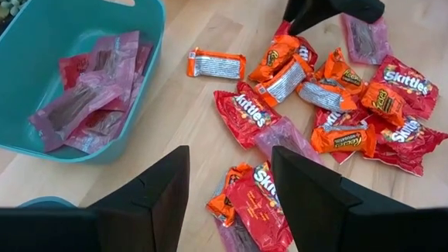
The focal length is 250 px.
Q: Which direction, left or right, do you sweep the pink wrapper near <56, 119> to get it farther from the gripper, as the camera sees it?
A: Left
Q: Which way does the pink wrapper travel if it's shoved outward, away from the photo's middle, left or right?
A: Left
Q: If the orange candy near <383, 101> is tapped gently on its right side as the camera sees it, so it shifts a bit, are the red pack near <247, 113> and the orange candy near <383, 101> closer together or further apart afterwards?
A: Closer together
Q: Would pushing the red pack to the left, as seen from the camera, move it toward the orange candy near <383, 101>?
A: No
